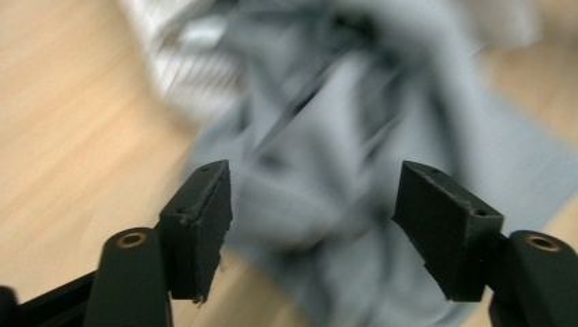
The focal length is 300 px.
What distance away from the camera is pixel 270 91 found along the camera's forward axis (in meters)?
0.169

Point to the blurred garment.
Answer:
[341,169]

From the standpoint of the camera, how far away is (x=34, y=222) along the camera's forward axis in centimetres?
13.8

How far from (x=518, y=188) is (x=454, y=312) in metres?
0.087

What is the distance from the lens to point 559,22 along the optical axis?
0.793 feet

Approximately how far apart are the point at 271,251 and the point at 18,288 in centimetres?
11.0

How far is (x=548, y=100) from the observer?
0.206 m

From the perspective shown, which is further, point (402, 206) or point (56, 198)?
point (56, 198)

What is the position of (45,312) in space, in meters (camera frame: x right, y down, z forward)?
(-0.045, 0.028, 0.055)

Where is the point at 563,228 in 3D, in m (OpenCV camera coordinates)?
(0.157, 0.037, 0.168)

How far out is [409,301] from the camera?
139 mm

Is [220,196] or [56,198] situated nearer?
[220,196]

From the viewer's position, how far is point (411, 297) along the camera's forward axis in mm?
139

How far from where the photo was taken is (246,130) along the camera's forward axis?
15.8 cm

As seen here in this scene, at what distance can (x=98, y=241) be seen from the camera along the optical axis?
0.138 metres

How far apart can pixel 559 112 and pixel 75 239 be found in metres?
0.303

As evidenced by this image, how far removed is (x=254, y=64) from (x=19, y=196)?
136mm

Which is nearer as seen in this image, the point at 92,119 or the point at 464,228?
the point at 464,228
